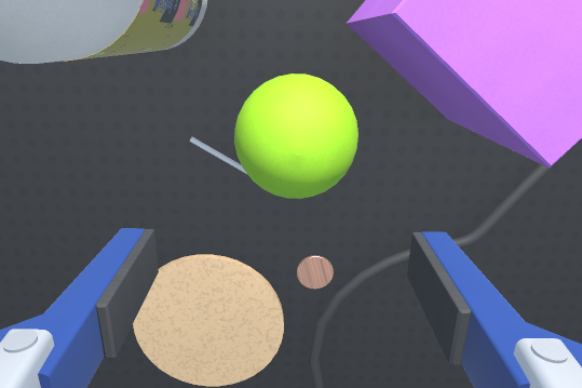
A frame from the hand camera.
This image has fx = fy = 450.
Only counting the approach direction, the ball at pixel (296, 136) is forward of the fingertip plane by 8 centimetres.
Getting the fingertips onto the coin at pixel (314, 271) requires moving 2 centimetres right, 8 centimetres down and 13 centimetres forward.
The left/right displacement of the spot at pixel (539, 292) relative to the tool tip is 15 centimetres right.
The end effector points straight at the ball at pixel (296, 136) after shifting 1 centimetre right and 1 centimetre up.
The axial distance from the jaws to the driver bit at pixel (217, 154) is 13 centimetres.
The left-right offset of the coaster at pixel (210, 321) with respect to the end effector is 4 centimetres left.
